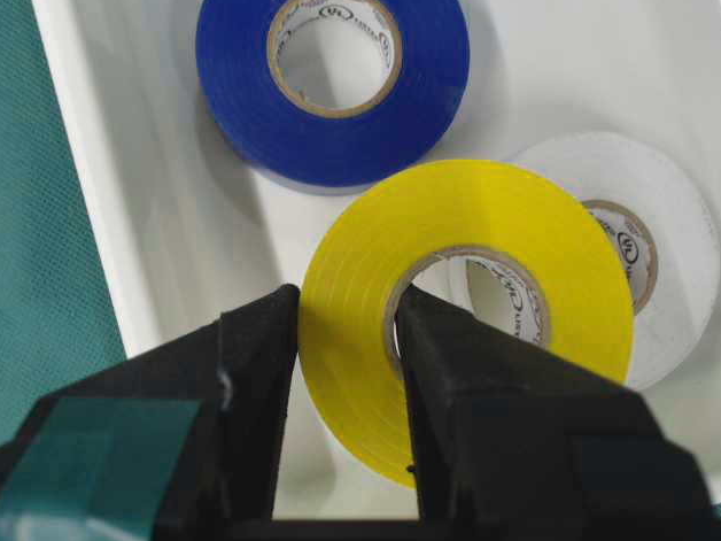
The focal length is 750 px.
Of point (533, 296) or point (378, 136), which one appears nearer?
point (533, 296)

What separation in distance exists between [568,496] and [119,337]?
16.5cm

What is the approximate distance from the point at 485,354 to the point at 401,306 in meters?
0.034

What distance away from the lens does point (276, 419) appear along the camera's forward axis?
0.433 ft

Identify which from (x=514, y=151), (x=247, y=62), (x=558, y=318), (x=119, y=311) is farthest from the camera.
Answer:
(x=514, y=151)

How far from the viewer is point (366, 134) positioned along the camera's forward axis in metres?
0.205

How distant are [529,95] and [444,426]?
159 millimetres

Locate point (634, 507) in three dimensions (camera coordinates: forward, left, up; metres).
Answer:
(0.075, -0.028, -0.024)

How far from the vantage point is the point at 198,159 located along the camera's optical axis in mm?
217

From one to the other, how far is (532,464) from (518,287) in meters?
0.085

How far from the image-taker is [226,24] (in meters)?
0.202

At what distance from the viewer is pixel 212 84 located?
0.658 feet

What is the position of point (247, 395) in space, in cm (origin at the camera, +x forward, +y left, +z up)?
(10.6, 1.6, -1.8)

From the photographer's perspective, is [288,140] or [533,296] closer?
[533,296]

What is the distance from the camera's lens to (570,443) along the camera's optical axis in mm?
79

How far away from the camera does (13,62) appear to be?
0.214 meters

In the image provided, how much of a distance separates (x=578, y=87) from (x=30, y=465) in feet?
0.662

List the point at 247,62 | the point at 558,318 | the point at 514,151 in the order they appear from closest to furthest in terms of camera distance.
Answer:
the point at 558,318 → the point at 247,62 → the point at 514,151

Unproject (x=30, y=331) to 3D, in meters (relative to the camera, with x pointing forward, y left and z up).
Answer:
(0.211, 0.094, -0.017)

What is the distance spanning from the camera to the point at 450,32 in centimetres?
20.9

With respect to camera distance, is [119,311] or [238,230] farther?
[238,230]

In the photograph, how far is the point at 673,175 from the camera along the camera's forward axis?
216 millimetres

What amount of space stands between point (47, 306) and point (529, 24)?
167mm
